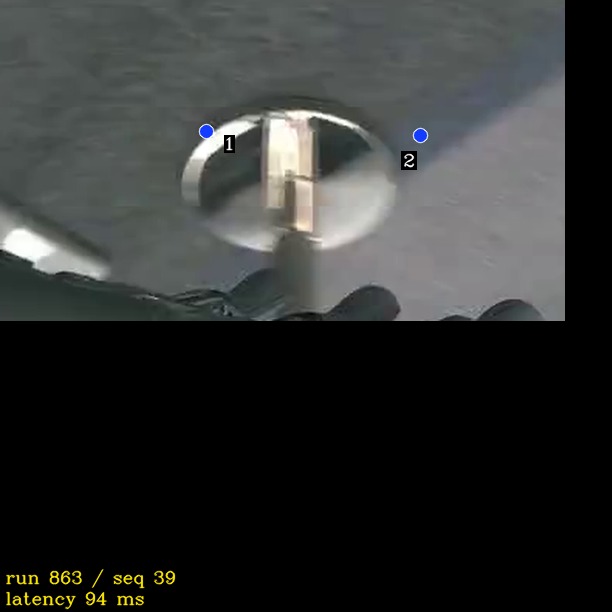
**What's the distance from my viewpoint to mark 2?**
1124 mm

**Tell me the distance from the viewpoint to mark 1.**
1119 mm

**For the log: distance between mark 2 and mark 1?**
357 mm

